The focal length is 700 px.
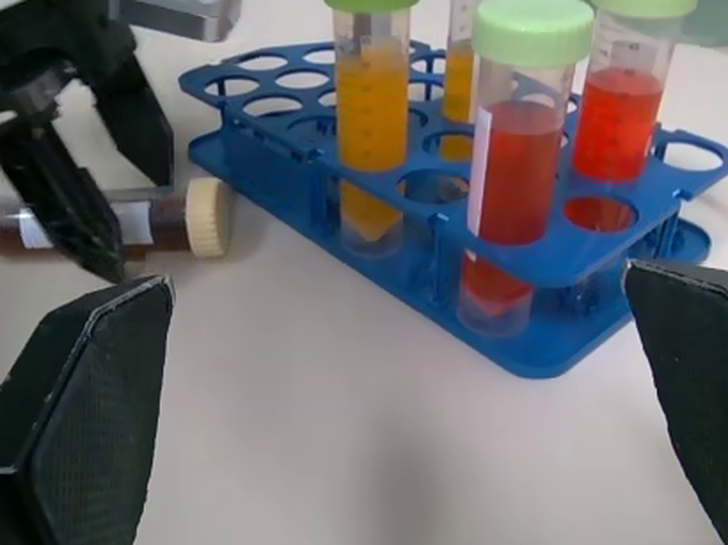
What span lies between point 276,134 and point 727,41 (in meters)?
0.381

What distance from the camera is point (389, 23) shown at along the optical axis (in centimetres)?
24.3

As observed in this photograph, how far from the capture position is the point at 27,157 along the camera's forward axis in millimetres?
243

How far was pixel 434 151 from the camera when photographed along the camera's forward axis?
0.297 meters

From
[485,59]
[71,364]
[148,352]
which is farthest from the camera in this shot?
[485,59]

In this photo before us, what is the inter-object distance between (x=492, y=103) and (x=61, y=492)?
171 millimetres

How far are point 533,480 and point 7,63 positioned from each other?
0.702 ft

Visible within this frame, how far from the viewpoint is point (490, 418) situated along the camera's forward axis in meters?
0.226

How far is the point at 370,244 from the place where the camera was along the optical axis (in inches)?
11.40

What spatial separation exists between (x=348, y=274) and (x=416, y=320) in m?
0.039

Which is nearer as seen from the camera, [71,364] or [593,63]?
[71,364]

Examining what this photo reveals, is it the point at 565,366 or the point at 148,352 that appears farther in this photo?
the point at 565,366

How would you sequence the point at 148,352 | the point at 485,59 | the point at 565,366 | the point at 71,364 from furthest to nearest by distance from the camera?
the point at 565,366
the point at 485,59
the point at 148,352
the point at 71,364

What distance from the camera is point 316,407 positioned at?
0.230m

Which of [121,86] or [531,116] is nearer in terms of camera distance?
[531,116]

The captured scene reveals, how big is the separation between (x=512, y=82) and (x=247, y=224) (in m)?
0.157

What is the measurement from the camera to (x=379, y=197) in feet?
0.861

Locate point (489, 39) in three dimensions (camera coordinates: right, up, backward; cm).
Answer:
(3.4, 6.3, -19.4)

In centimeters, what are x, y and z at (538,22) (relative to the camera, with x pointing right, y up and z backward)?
(4.7, 6.7, -19.1)

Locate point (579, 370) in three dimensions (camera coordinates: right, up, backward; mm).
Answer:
(74, -34, -244)

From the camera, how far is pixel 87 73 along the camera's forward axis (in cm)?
24.8

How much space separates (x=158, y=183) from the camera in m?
0.332
